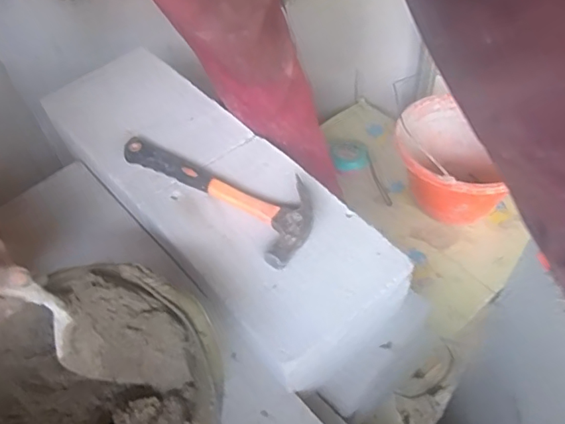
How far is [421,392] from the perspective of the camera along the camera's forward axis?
1587mm

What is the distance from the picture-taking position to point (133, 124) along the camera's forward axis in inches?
30.53

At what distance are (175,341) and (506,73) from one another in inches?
13.82

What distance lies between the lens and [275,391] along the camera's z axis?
59.8 centimetres

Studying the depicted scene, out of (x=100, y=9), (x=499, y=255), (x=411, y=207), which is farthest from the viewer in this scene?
(x=100, y=9)

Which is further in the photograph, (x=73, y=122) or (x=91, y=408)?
(x=73, y=122)

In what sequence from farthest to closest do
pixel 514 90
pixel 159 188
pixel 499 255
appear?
pixel 499 255
pixel 159 188
pixel 514 90

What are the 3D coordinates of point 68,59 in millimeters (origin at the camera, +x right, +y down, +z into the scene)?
(-526, -376, 1268)

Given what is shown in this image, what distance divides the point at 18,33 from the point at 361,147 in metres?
0.89

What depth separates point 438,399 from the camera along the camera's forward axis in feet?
5.12

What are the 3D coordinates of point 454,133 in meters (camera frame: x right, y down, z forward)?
(0.356, -0.163, 1.065)

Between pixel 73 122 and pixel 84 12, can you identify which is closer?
pixel 73 122

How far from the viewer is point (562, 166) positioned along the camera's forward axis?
0.26 m

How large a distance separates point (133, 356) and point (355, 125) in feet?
2.92

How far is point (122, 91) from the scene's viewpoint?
82.0 centimetres

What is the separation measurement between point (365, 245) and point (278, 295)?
0.403 ft

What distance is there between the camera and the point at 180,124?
779mm

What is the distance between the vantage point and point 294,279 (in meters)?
0.60

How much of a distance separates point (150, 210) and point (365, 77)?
75.3cm

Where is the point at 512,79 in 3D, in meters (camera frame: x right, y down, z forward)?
(0.114, -0.066, 0.256)

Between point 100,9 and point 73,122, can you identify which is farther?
point 100,9

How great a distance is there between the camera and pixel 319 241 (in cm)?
62.9

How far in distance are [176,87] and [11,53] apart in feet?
2.42
